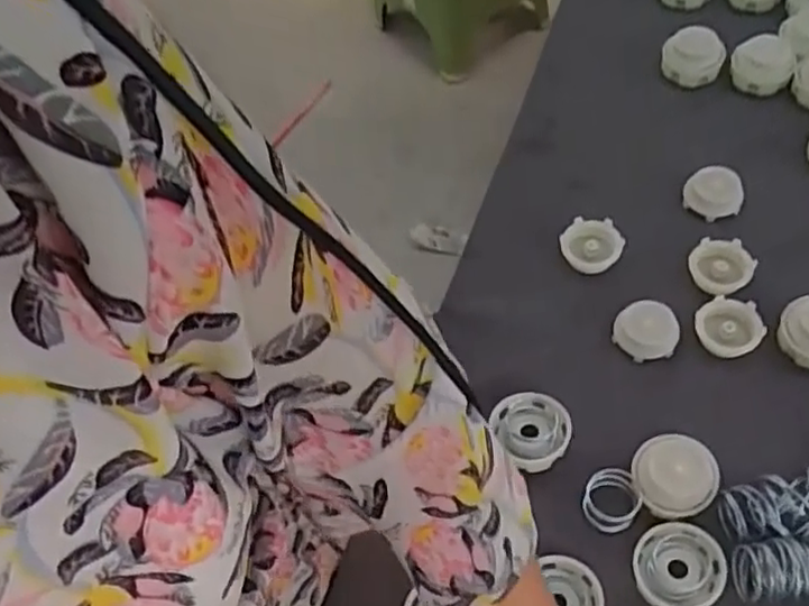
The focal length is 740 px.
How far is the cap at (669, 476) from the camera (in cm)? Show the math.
Opposite edges: (630, 475), (720, 475)
Actual size ~ 7.3 cm
Apparent size = 720 - 630 = 90 px
Depth = focal length * actual size / apparent size = 740 * 7.3 / 90 = 60.0 cm
